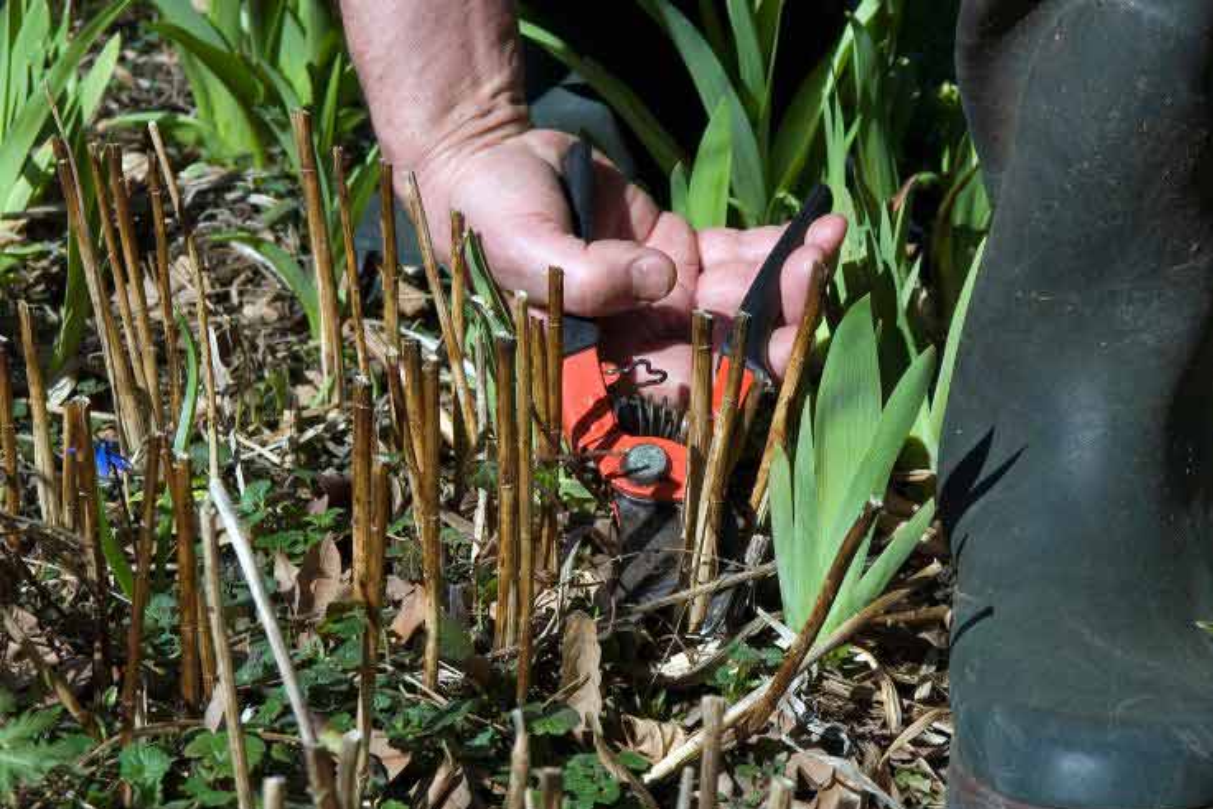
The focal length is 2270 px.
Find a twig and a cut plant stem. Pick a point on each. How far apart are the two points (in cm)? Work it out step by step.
Twig: pixel (294, 696), depth ≈ 68.5 cm
Cut plant stem: pixel (524, 486), depth ≈ 83.7 cm
Difference in the image plane ≈ 8.5 cm
Depth difference = 83.7 - 68.5 = 15.2 cm
Straight-line distance = √(difference in the image plane² + depth difference²) = √(8.5² + 15.2²) = 17.4 cm
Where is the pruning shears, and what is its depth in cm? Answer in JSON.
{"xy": [655, 455], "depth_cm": 95.1}
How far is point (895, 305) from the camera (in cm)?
103.7
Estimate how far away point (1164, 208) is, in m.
0.874
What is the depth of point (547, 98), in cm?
124.4
